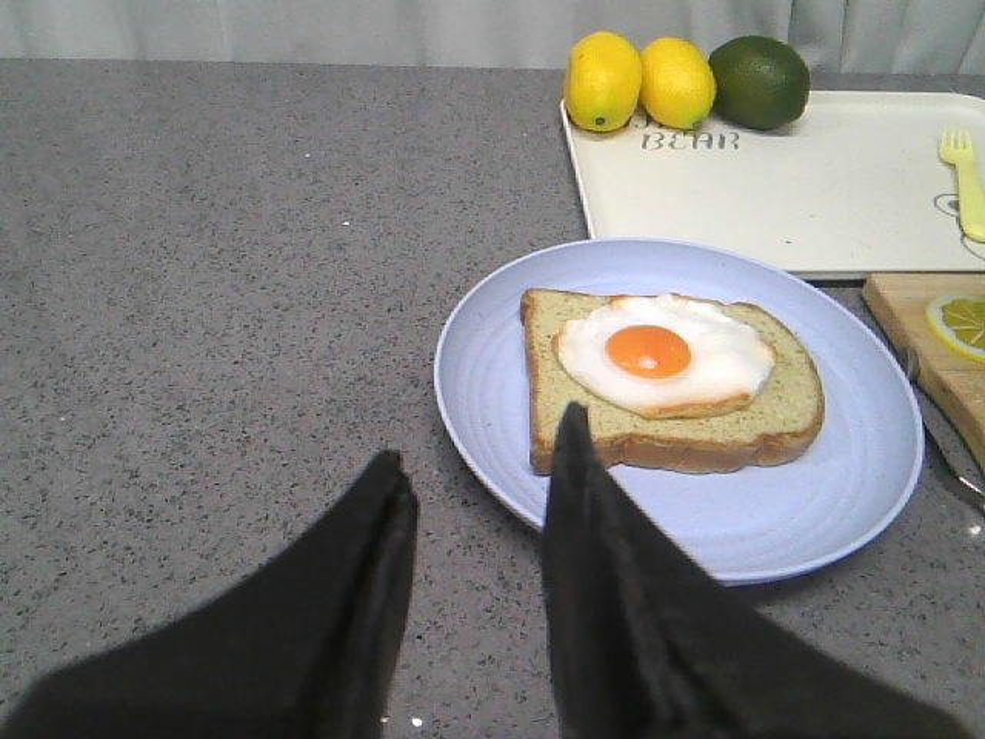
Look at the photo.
The real width of the fried egg seen at <662, 354> is roughly 4 inches.
A string stretched from the tray seen at <842, 193> to the fried egg seen at <662, 354> would measure 11 inches.
The tray seen at <842, 193> sits 22 inches from the camera.
